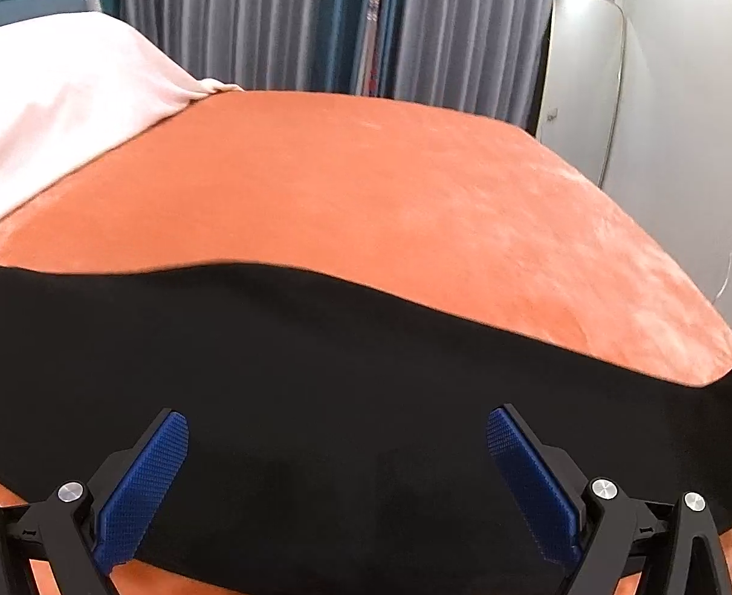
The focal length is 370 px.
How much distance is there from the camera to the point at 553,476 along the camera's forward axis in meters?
0.075

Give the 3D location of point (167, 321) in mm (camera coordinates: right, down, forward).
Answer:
(-147, 18, 251)

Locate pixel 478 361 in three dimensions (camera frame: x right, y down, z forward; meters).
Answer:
(0.082, 0.046, 0.262)

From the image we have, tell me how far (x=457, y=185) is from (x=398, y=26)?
1504 mm

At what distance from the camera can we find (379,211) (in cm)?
46.9

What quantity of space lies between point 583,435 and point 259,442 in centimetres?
21.5

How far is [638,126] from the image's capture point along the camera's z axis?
1.483 metres

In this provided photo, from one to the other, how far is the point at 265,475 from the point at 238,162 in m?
0.529

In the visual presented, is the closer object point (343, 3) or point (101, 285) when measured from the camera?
point (101, 285)

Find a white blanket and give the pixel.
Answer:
[3,130]

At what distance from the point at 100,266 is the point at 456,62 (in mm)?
1927

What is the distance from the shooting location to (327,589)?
0.136 m

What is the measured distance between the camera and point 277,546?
14.9 cm

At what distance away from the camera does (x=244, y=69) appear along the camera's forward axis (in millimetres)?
1684

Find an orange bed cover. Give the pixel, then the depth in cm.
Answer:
[336,191], 50.6 cm

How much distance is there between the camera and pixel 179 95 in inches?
37.48

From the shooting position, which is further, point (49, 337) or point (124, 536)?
point (49, 337)

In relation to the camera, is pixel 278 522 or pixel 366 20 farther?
pixel 366 20

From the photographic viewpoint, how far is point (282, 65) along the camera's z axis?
167.1 cm
